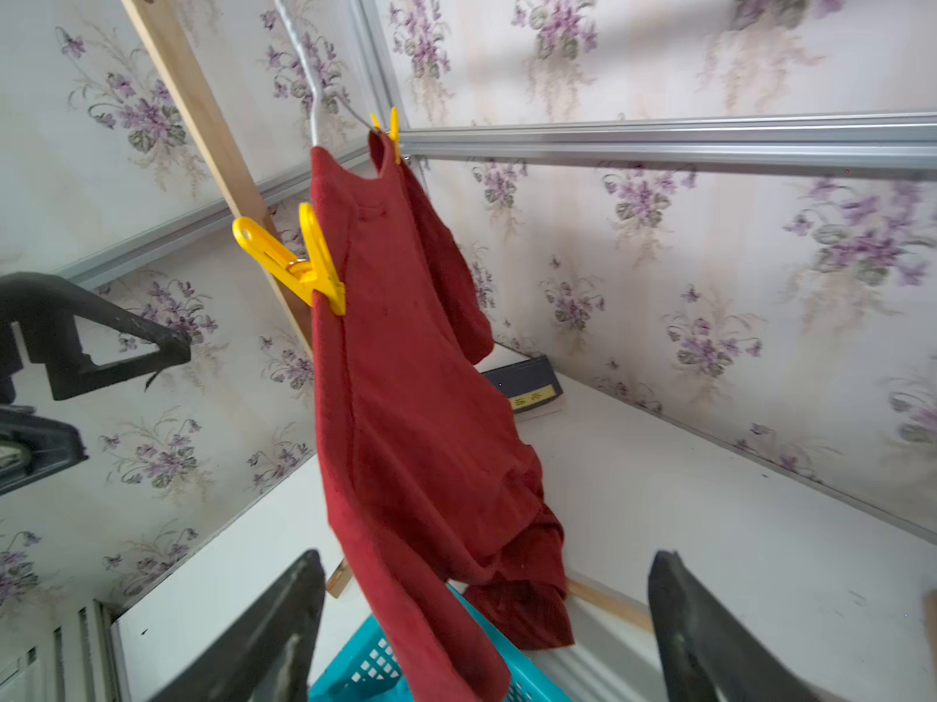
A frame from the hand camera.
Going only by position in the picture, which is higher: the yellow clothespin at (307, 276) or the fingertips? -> the yellow clothespin at (307, 276)
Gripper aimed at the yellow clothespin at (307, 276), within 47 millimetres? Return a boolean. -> false
